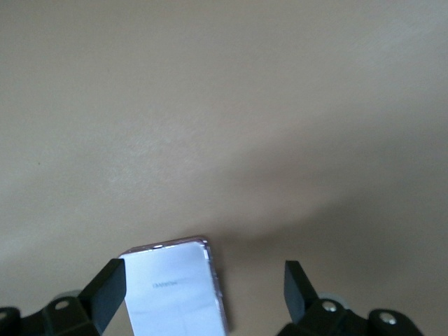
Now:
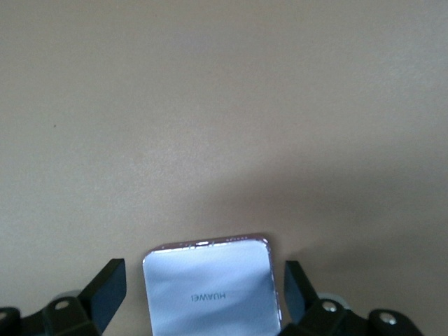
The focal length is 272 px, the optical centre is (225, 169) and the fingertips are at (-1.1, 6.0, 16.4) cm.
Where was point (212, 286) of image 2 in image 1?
[167, 277]
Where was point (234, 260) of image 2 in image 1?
[180, 257]
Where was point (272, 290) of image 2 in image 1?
[209, 277]
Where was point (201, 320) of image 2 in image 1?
[161, 303]
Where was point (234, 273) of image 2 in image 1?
[181, 266]
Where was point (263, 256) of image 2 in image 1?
[200, 254]
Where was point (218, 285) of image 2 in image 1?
[170, 276]
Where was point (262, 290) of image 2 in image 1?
[201, 278]
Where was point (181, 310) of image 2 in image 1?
[146, 295]
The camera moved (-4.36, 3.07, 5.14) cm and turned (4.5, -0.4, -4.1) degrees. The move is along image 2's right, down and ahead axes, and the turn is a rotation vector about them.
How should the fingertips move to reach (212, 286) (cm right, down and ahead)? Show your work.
Match in image 1: (167, 277)
Lens distortion: small
With the camera's turn undone = (167, 277) rotated by (-4.5, 0.4, 4.1) degrees = (158, 298)
Shift in x = 158 - 212 = -54 px
Pixels from centre = 158 - 225 = -67 px
Depth = (focal length * move right - pixels from centre * move ahead) / shift = (272 * (-4.36) - (-67) * 5.14) / (-54) = (-1185.92 - (-344.38)) / (-54) = -841.54 / (-54) = 15.6 cm
Right of the camera: about -0.8 cm
Down from the camera: about 6.9 cm
From the fingertips = (right, down, depth) - fingertips = (-0.8, 6.9, 15.6) - (-1.1, 6.0, 16.4) = (0.3, 0.9, -0.8) cm
Between the fingers? yes
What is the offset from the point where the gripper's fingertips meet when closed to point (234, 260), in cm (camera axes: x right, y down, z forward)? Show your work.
Match in image 1: (180, 257)
Lens distortion: small
With the camera's turn undone = (180, 257) rotated by (-4.5, 0.4, 4.1) degrees = (174, 278)
Shift in x = 174 - 234 = -60 px
Pixels from centre = 174 - 225 = -51 px
Depth = (focal length * move right - pixels from centre * move ahead) / shift = (272 * (-4.36) - (-51) * 5.14) / (-60) = (-1185.92 - (-262.14)) / (-60) = -923.78 / (-60) = 15.4 cm
Right of the camera = (x - centre x) * depth / focal length = (234 - 225) * 15.4 / 272 = 0.5 cm
Down from the camera = (y - centre y) * depth / focal length = (260 - 169) * 15.4 / 272 = 5.2 cm
From the fingertips = (right, down, depth) - fingertips = (0.5, 5.2, 15.4) - (-1.1, 6.0, 16.4) = (1.6, -0.8, -1.0) cm
Between the fingers? yes
